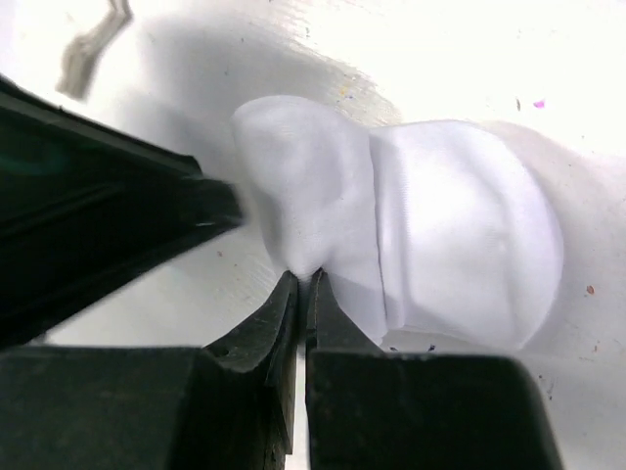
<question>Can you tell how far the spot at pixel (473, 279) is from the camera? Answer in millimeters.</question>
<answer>141 mm</answer>
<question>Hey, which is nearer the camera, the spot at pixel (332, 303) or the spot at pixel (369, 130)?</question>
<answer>the spot at pixel (332, 303)</answer>
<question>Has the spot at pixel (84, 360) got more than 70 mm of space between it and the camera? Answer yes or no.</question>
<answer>no</answer>
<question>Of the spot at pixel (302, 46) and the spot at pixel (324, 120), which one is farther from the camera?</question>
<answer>the spot at pixel (302, 46)</answer>
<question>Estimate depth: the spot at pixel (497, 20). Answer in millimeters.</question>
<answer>133 mm</answer>
